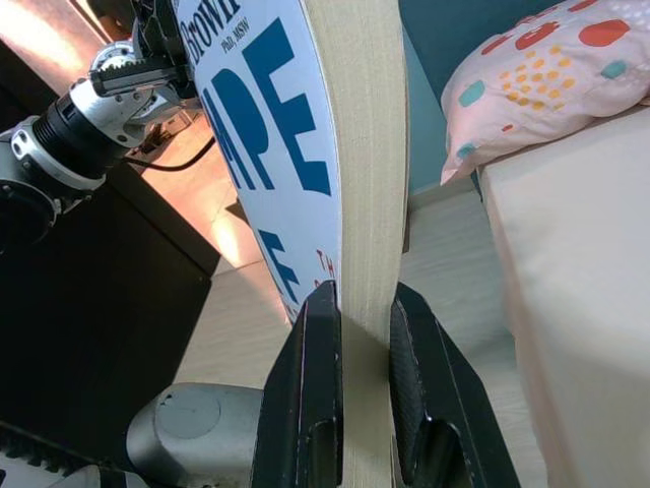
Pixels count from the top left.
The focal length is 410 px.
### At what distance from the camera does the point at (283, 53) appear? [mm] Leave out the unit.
101

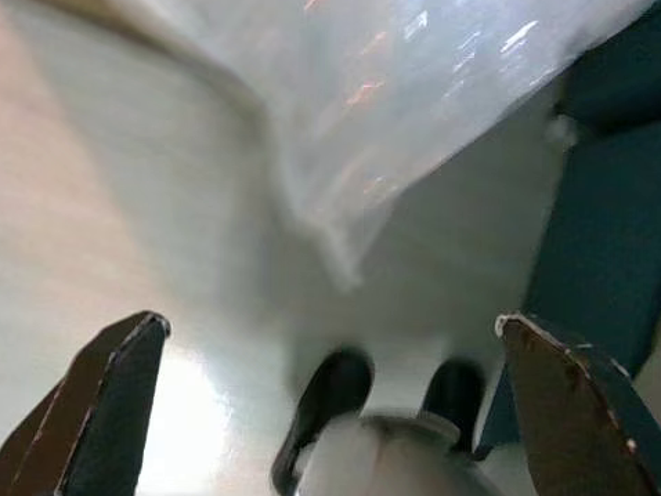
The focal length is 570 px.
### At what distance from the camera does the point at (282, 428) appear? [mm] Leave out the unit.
621

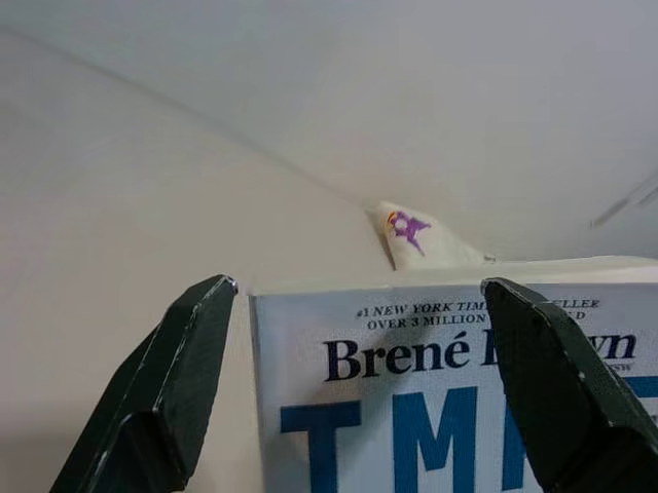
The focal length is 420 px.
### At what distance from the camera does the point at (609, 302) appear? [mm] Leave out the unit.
125

